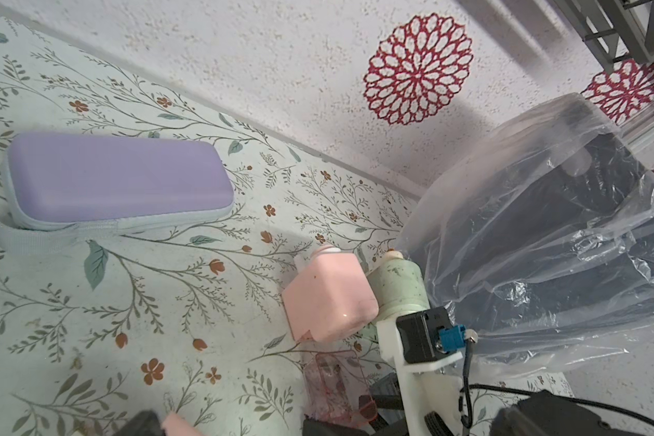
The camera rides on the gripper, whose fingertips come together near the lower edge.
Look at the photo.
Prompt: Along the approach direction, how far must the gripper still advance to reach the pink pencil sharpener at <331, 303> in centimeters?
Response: 17.9

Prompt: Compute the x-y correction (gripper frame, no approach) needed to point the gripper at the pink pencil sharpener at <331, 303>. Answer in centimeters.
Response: left: 0.5; down: 10.1

